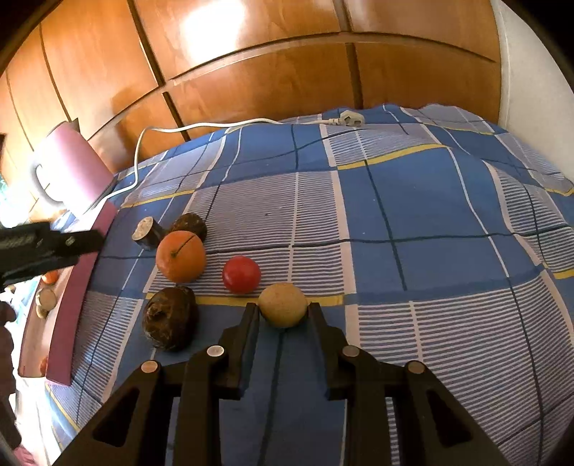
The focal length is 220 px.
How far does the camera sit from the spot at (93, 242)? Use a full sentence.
The picture puts the spot at (93, 242) at a depth of 22.1 centimetres.
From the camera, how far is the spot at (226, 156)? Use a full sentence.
From the lens, the spot at (226, 156) is about 30.8 centimetres away.
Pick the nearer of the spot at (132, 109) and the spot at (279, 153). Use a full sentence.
Comparing the spot at (132, 109) with the spot at (279, 153), the nearer to the camera is the spot at (279, 153).
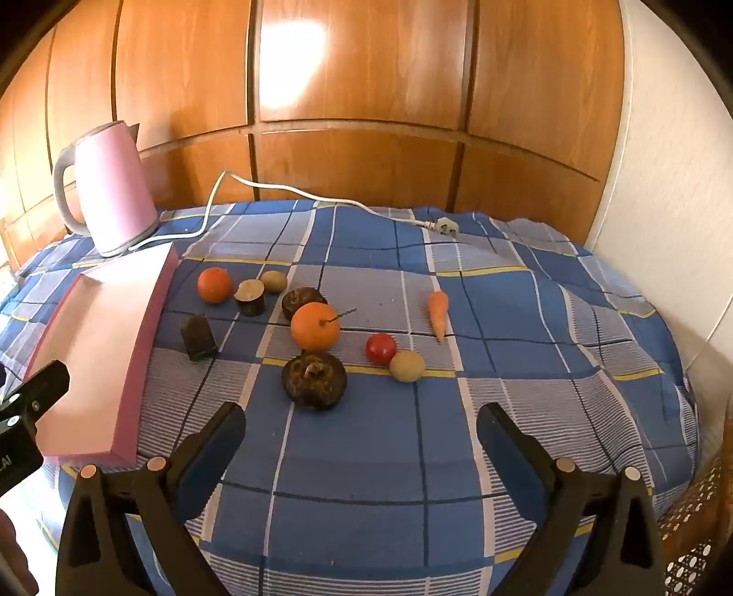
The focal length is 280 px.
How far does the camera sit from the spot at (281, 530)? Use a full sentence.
The picture puts the spot at (281, 530) at a depth of 12.6 centimetres.
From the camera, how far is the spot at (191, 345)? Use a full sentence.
From the lens, the spot at (191, 345) is about 20.2 centimetres away.
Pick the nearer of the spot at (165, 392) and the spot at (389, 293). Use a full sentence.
Comparing the spot at (165, 392) with the spot at (389, 293), the nearer to the camera is the spot at (165, 392).
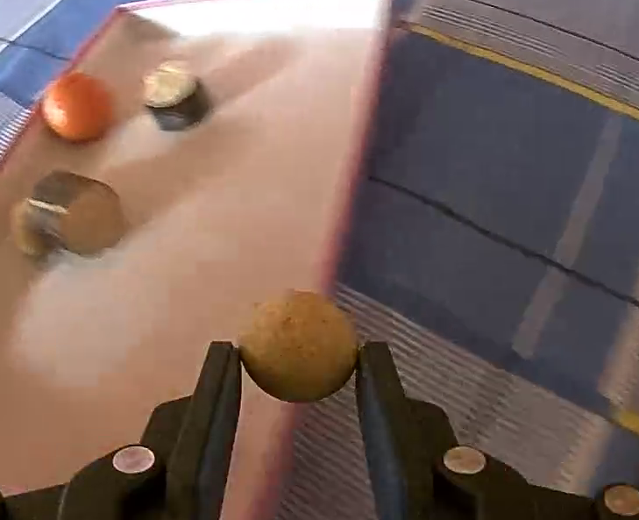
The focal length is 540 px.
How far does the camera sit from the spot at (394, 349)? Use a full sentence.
The picture puts the spot at (394, 349) at a depth of 19.5 centimetres.
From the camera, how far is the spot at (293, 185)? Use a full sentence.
From the lens, the spot at (293, 185) is about 23.8 centimetres away.
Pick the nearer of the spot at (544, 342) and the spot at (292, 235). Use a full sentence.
Comparing the spot at (544, 342) with the spot at (292, 235), the nearer to the camera is the spot at (544, 342).
